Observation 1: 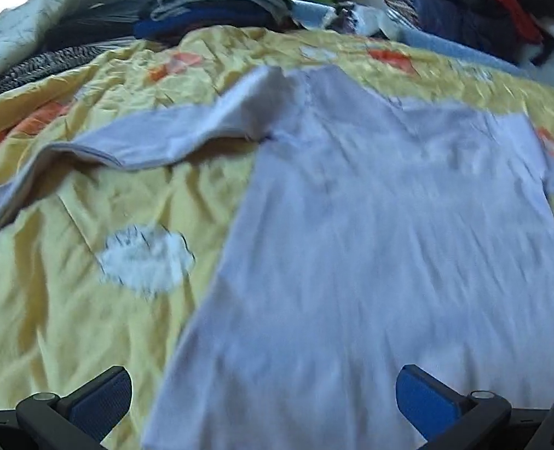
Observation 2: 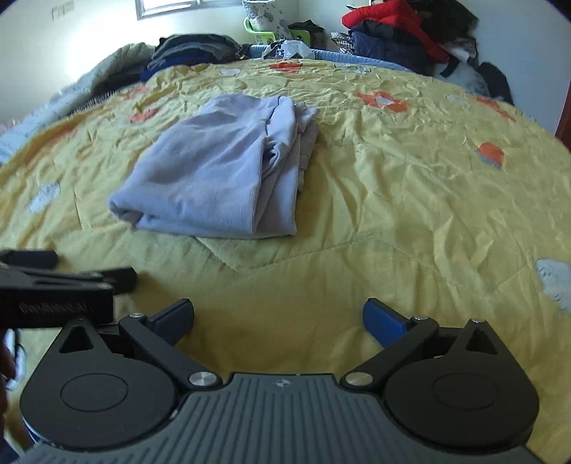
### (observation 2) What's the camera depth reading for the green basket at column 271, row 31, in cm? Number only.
167.3

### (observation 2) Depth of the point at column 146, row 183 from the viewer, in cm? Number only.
17.9

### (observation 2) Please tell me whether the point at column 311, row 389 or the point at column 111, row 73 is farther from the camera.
point at column 111, row 73

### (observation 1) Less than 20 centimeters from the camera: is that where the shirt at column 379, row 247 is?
No.

